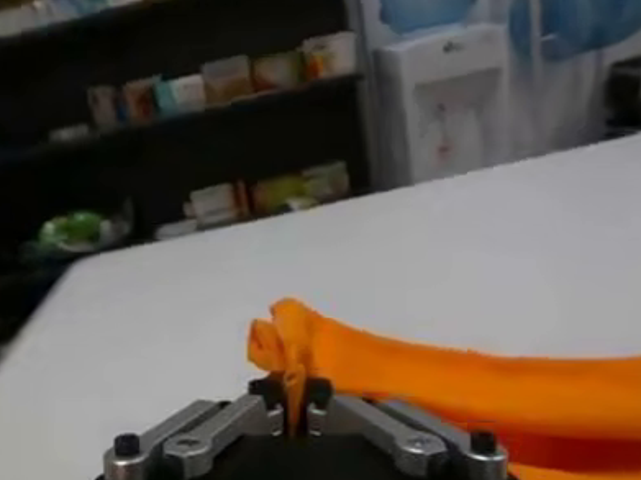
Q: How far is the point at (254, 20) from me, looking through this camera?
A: 169.8 centimetres
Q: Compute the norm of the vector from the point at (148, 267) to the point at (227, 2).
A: 132.7 centimetres
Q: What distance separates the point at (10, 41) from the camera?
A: 142.2 centimetres
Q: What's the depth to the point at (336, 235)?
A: 56.9 centimetres
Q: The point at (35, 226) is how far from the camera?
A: 178.2 centimetres
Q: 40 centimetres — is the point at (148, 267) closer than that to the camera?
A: no
